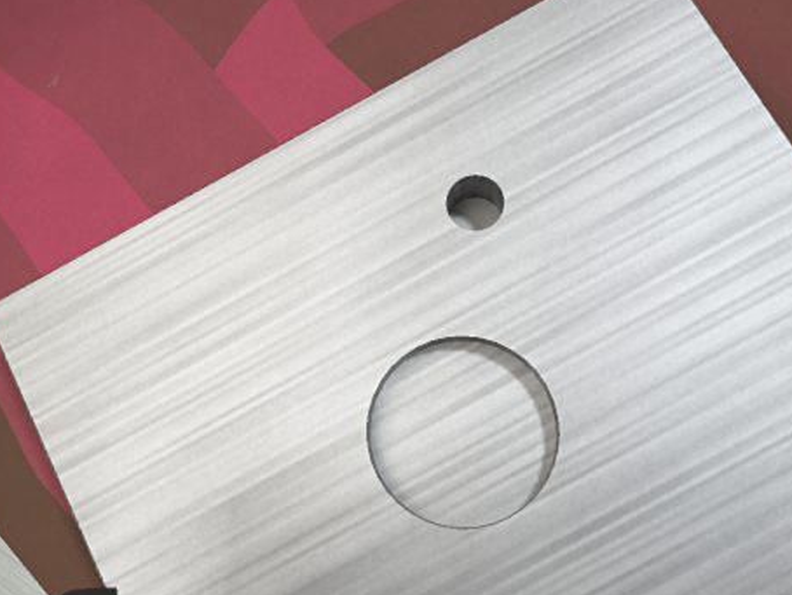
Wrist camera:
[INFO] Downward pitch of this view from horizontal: 77°
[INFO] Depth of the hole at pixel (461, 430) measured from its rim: 0.5 cm
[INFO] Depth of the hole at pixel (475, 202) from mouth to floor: 1.2 cm
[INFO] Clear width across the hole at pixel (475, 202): 0.9 cm
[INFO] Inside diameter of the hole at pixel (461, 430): 2.9 cm
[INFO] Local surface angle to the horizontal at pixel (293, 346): 0°
